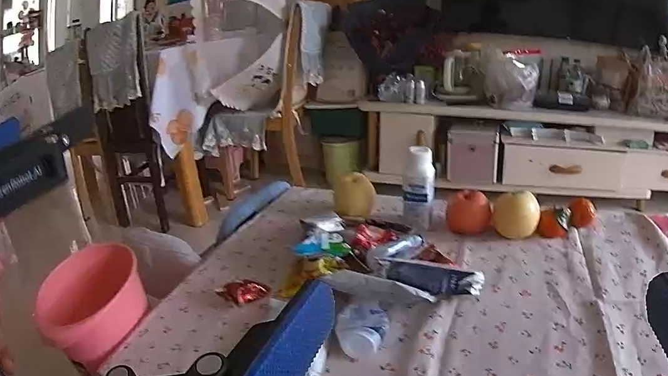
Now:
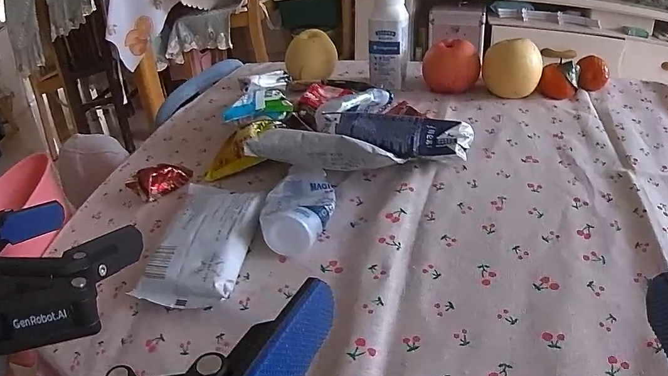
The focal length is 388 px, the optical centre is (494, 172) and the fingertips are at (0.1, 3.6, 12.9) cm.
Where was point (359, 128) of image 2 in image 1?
[404, 275]
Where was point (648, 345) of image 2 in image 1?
out of view
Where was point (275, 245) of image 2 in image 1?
[349, 352]
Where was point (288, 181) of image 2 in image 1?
[353, 307]
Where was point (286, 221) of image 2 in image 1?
[356, 337]
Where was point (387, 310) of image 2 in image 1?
out of view
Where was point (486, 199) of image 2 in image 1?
[492, 323]
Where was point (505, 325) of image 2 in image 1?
out of view
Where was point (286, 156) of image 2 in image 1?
[352, 290]
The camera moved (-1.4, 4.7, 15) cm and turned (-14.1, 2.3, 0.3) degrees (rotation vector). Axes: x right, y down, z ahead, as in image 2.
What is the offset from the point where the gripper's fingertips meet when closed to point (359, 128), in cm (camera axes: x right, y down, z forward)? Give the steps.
Match in image 1: (404, 275)
Lens distortion: too large to triangulate
Depth by eye: about 30.9 cm
Right of the camera: about -11.2 cm
Down from the camera: about -3.6 cm
Offset = (right, down, depth) - fingertips = (-11.2, -3.6, 30.9) - (0.1, 3.6, 12.9) = (-11.3, -7.2, 18.0) cm
Is that point where the fingertips would close? no
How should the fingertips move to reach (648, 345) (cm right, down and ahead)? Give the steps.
Match in image 1: out of view, so can't triangulate
Depth by eye: about 21.5 cm
Right of the camera: about 9.9 cm
Down from the camera: about 11.1 cm
Offset = (right, down, depth) - fingertips = (9.9, 11.1, 21.5) - (0.1, 3.6, 12.9) = (9.8, 7.5, 8.6) cm
Is that point where the fingertips would close? no
